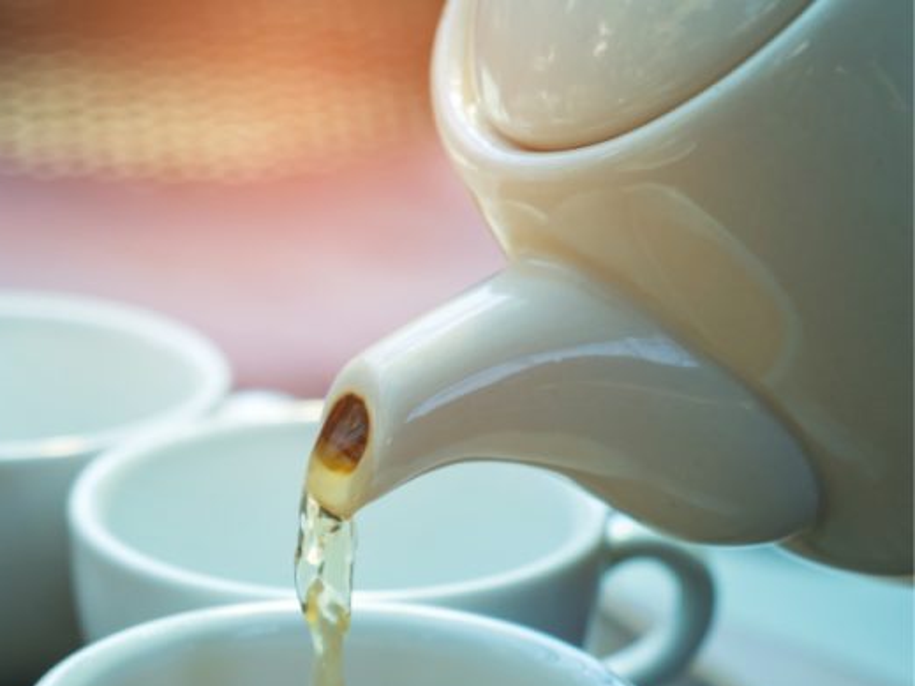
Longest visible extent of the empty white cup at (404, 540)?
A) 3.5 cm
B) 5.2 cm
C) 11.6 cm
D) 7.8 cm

C) 11.6 cm

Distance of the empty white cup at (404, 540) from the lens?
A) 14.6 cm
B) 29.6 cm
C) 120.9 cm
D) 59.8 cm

D) 59.8 cm

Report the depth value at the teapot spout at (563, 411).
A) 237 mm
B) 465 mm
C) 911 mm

B) 465 mm

